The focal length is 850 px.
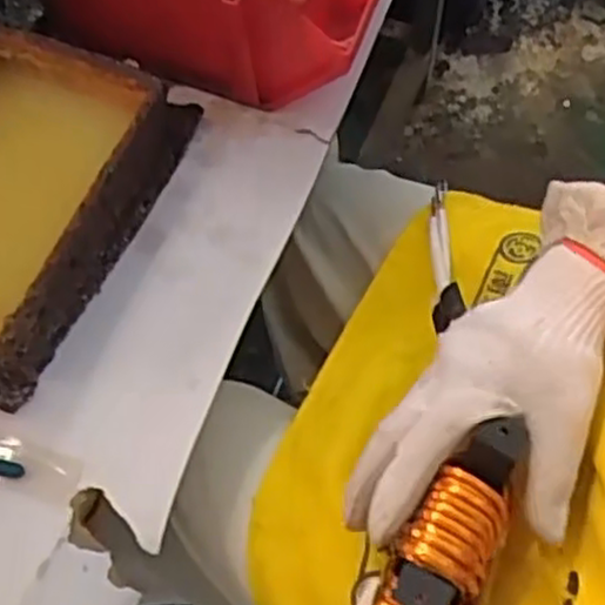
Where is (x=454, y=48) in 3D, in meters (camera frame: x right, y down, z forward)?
(0.291, -0.487, 1.588)

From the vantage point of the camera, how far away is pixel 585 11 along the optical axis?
1626 millimetres

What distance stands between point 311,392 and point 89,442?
14.1 cm

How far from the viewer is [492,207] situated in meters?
0.651

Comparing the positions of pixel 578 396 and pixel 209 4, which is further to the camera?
pixel 209 4

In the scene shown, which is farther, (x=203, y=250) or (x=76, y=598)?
(x=203, y=250)

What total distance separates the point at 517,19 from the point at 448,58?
18.2 centimetres

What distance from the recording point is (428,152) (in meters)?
1.516

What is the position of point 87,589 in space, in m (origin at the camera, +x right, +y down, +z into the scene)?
(-0.118, 0.157, 0.499)

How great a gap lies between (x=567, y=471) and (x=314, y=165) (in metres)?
0.265

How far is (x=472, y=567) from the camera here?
15.38 inches

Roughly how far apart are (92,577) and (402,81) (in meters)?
1.073

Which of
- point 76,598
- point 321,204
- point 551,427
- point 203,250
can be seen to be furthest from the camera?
point 321,204

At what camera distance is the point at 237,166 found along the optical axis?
1.900ft

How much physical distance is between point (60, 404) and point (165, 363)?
6.5 centimetres

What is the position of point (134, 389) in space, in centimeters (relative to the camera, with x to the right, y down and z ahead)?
(-9.8, 5.0, 51.4)

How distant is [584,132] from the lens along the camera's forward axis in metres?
1.495

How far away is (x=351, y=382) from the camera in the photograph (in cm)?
56.8

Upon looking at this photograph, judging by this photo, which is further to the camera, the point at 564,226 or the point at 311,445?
the point at 311,445

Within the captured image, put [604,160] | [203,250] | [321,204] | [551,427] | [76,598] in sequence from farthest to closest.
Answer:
[604,160]
[321,204]
[203,250]
[76,598]
[551,427]

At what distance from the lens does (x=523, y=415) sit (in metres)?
0.416

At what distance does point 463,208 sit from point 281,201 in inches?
6.17

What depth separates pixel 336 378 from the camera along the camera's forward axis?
0.569 metres
